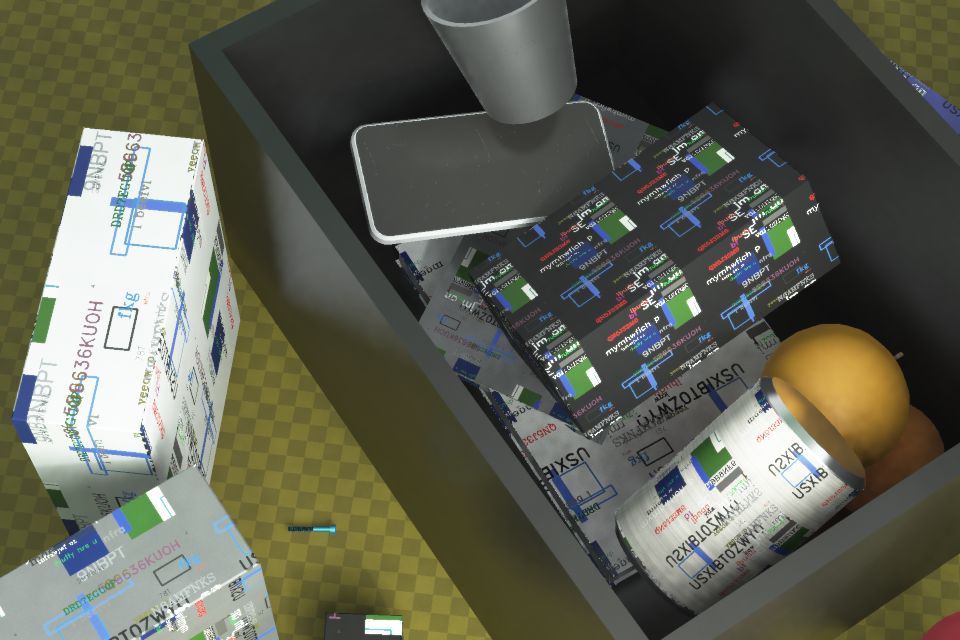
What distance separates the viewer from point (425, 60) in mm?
1015

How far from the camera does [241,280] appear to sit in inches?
42.50

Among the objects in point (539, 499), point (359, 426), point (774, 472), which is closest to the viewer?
point (539, 499)

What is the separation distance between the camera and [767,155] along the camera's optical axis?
2.942 feet

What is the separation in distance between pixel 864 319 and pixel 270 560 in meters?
0.38

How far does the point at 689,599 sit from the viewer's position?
854mm

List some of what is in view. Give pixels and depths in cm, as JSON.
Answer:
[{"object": "can", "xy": [738, 497], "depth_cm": 83.7}, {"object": "box", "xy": [129, 327], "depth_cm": 83.8}]

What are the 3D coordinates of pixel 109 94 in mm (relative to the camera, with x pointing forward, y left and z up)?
(1142, 244, 148)

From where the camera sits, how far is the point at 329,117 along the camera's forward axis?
1.00 meters

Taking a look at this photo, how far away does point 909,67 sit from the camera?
3.838ft

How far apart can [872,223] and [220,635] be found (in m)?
0.42

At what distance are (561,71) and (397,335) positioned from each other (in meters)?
0.20

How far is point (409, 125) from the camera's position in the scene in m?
0.95

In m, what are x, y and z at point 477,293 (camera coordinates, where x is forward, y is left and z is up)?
(1.027, 0.001, 0.016)

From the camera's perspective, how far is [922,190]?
91.0 centimetres

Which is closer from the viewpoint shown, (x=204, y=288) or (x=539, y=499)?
(x=539, y=499)

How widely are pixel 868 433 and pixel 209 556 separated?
1.125 ft

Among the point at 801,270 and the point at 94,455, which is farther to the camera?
the point at 801,270
